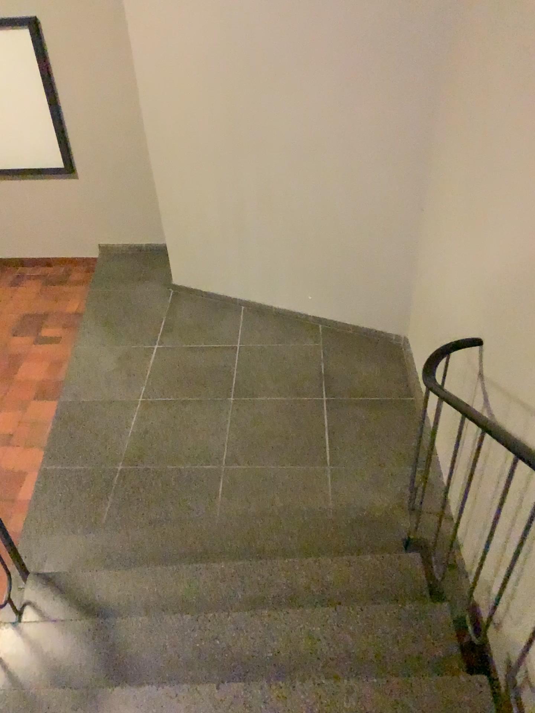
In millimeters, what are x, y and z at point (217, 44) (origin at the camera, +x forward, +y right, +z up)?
(3402, -281, 1749)

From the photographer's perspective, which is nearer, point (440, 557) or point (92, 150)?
point (440, 557)

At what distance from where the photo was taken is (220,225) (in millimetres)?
4160

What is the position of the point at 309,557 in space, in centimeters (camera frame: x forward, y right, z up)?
(253, 18, -89)

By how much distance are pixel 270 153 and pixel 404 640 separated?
279 centimetres

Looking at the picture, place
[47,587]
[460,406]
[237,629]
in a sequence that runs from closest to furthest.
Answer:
[237,629] < [460,406] < [47,587]

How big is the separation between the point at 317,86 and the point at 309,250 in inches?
41.1

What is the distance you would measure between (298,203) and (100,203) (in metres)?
2.01

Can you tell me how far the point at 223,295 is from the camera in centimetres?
455

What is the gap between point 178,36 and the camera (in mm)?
3465

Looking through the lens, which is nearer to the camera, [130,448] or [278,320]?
[130,448]

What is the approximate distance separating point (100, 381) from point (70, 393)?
0.20 metres

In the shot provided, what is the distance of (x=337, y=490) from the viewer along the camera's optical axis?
3.11m

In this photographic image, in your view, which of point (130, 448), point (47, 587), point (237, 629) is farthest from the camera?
point (130, 448)

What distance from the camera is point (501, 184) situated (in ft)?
7.02

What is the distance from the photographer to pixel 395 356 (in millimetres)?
3930

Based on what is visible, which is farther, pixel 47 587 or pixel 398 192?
pixel 398 192

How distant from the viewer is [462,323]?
8.61 ft

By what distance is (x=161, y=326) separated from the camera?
432 cm

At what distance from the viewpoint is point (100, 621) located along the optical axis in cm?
215

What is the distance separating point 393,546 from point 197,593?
900mm

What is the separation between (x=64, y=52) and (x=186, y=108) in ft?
4.15

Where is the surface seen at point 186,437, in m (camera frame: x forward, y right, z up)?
(3.46, -0.47, -0.52)
